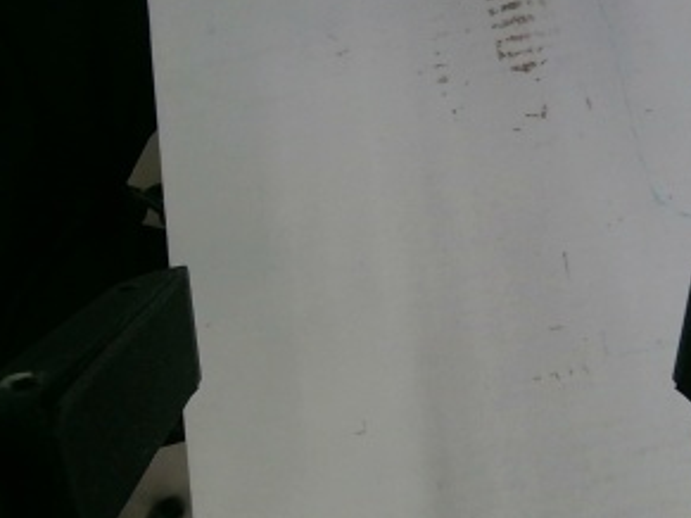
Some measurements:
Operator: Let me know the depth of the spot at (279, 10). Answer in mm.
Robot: Seen from the camera, the spot at (279, 10) lies at a depth of 345 millimeters.
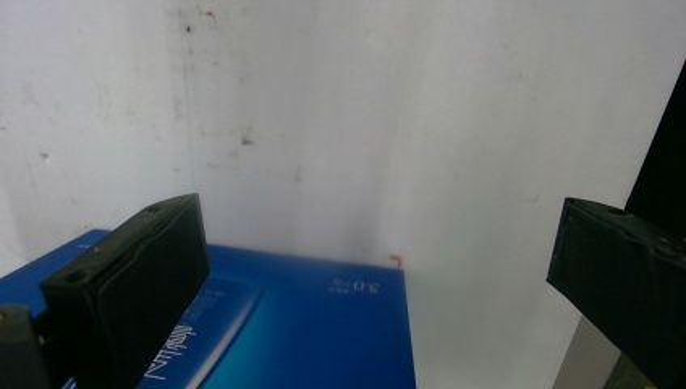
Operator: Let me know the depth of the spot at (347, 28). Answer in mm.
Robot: Seen from the camera, the spot at (347, 28) lies at a depth of 209 millimeters.
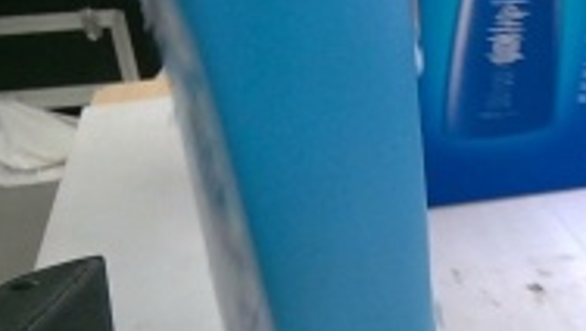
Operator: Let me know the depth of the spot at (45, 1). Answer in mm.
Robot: Seen from the camera, the spot at (45, 1) lies at a depth of 1878 millimeters.
